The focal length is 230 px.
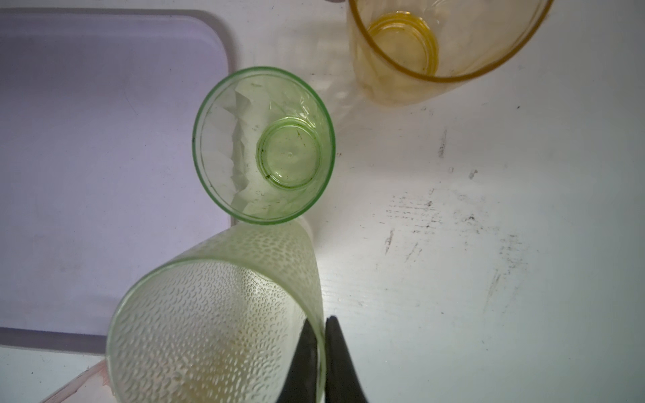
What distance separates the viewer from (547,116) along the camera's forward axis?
0.17 m

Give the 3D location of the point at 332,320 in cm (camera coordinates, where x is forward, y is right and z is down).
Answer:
(8.9, 0.4, 4.5)

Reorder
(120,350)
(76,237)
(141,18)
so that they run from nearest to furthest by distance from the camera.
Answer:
(120,350) < (141,18) < (76,237)

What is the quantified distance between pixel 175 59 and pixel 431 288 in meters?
0.28

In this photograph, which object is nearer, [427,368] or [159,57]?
[159,57]

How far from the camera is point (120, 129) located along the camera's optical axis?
19.0cm

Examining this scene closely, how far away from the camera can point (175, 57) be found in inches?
7.12

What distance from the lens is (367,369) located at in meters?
0.21

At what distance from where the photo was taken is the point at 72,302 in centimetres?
21.4

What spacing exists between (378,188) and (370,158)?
0.96 inches

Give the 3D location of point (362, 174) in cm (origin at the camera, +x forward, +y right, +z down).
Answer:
(18.8, 3.4, -1.8)

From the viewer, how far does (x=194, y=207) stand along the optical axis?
195mm

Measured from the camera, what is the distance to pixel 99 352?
0.21m

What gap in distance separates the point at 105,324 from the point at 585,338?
0.43 metres

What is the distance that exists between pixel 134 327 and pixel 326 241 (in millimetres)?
135

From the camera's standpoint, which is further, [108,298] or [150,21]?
[108,298]

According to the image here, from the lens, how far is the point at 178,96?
185mm
